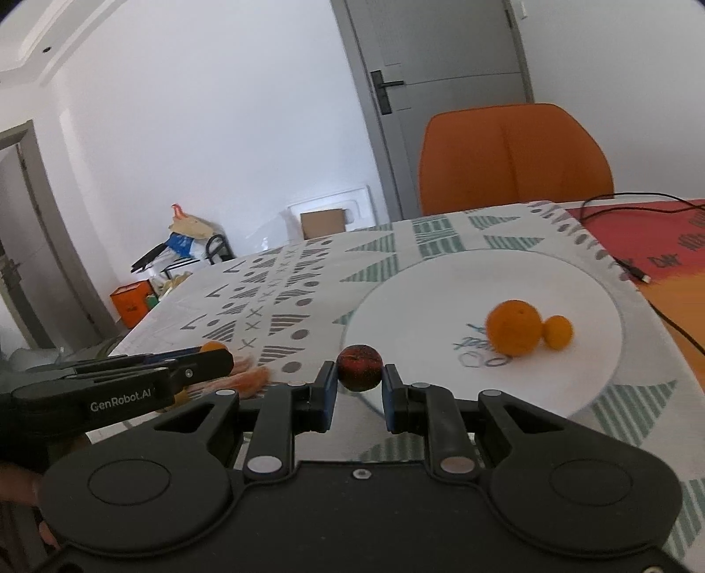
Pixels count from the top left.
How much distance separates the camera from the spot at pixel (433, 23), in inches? roughly 45.8 in
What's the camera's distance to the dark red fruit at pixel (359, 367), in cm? roughly 13.0 cm
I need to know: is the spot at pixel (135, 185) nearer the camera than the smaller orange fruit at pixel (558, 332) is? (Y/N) N
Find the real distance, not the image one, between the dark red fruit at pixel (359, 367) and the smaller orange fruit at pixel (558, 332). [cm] roughly 15.6 cm
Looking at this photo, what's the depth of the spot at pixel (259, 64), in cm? roughly 134.4 cm
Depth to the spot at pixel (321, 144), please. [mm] roughly 1561 mm
